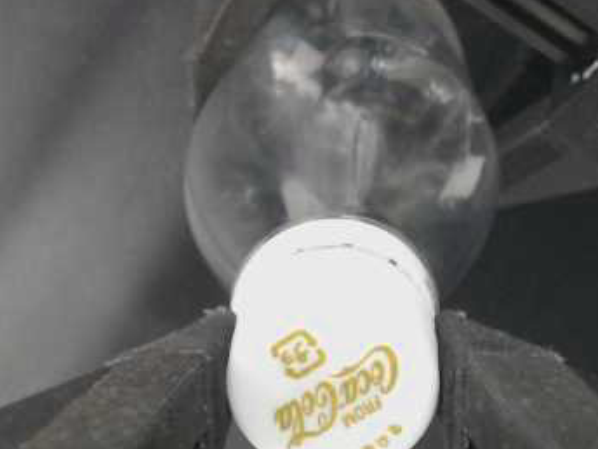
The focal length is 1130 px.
I'd like the distance from the camera to the bottle cap located at x=336, y=368. I need it in meters. Answer: 0.172 m
The point at x=37, y=68 or the point at x=332, y=32, which one's closer? Answer: the point at x=332, y=32
What's the distance between the bottle cap located at x=336, y=368 and the point at x=77, y=277, in meters? Answer: 0.223 m
